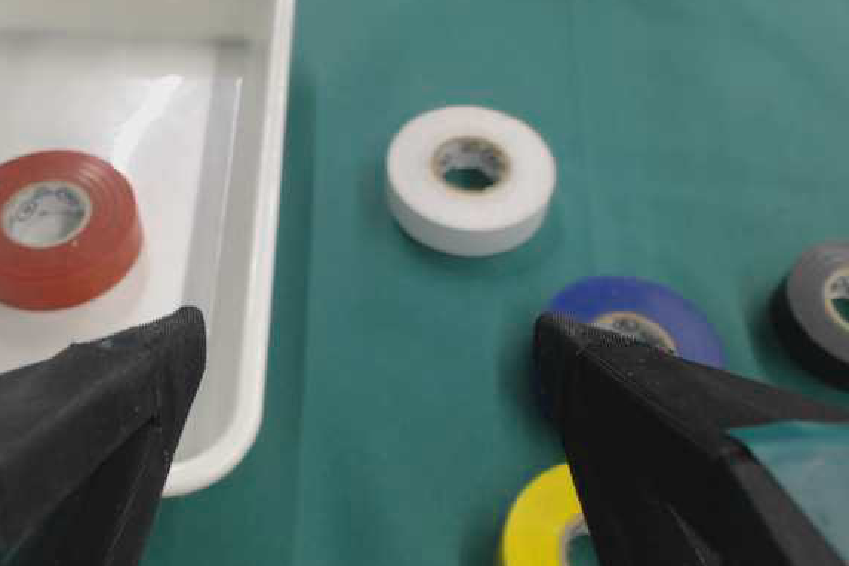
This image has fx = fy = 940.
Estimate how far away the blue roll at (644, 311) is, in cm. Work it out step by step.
True size ≈ 6.1 cm
Edges: (570, 286), (717, 337)
Size in pixels = sqrt((717 - 570)^2 + (337 - 286)^2) = 156 px
Depth = focal length * true size / size in pixels = 940 * 6.1 / 156 = 36.8 cm
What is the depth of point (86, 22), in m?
0.486
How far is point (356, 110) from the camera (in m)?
0.467
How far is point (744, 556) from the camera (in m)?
0.093
